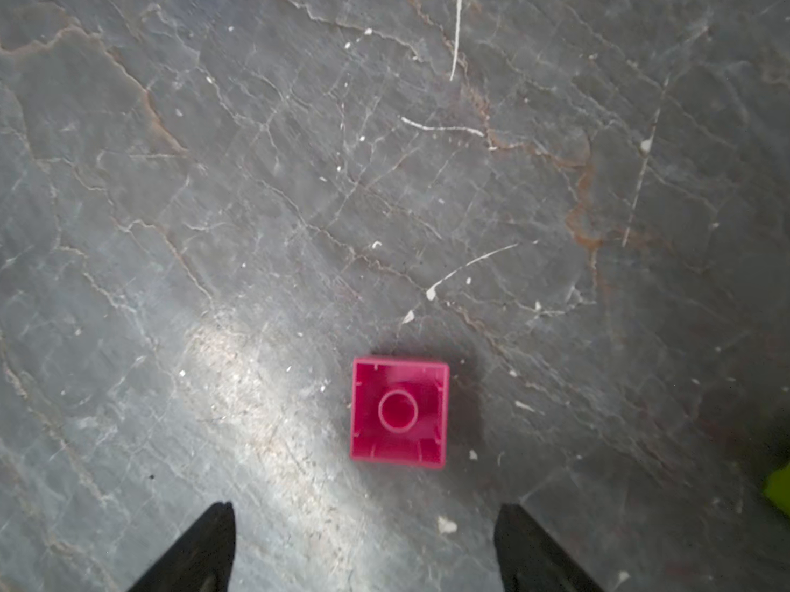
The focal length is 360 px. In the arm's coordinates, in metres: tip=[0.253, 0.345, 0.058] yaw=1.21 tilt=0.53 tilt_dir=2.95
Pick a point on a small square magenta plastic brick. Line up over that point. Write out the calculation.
Small square magenta plastic brick: at (398, 403)
Going straight down, the gripper lands at: (386, 459)
Error right in the image ≈ 0.005 m
Error up in the image ≈ 0.023 m
Image right, in the arm's axes = (cos(yaw), sin(yaw)) = (cos(1.21), sin(1.21)) = (0.353, 0.936)
Image up, in the arm's axes = (-sin(yaw), cos(yaw)) = (-0.936, 0.353)
Move = error right × image right + error up × image up = 0.005 × (0.353, 0.936) + 0.023 × (-0.936, 0.353) = (-0.020, 0.013) m
New position = tip + move = (0.253, 0.345) + (-0.020, 0.013) = (0.233, 0.358) m
Length of the move = √((-0.020)² + 0.013²) = 0.024 m
Already lined up (within 0.02 m)? 0.024 ≥ 0.02, so no
